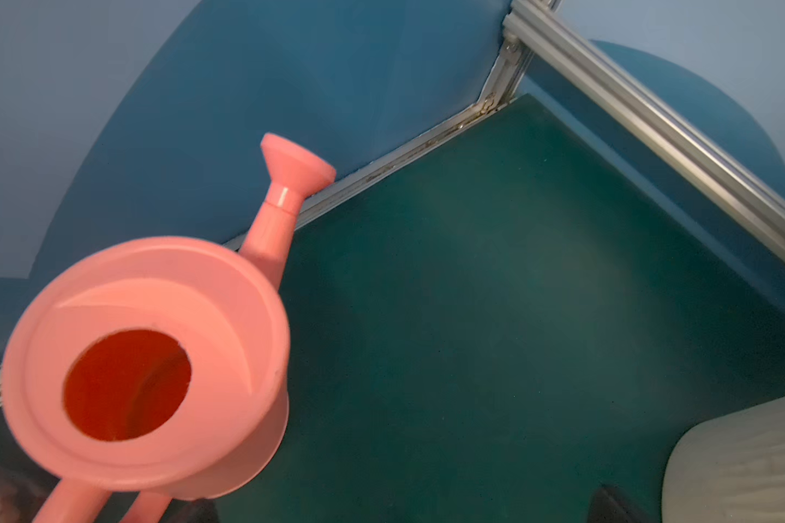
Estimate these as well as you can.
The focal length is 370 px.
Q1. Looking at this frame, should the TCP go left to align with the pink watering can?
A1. Yes

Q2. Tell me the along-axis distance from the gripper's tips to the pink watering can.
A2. Close to 0.060m.

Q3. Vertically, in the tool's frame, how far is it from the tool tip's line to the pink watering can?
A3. Jog 0.021m up.

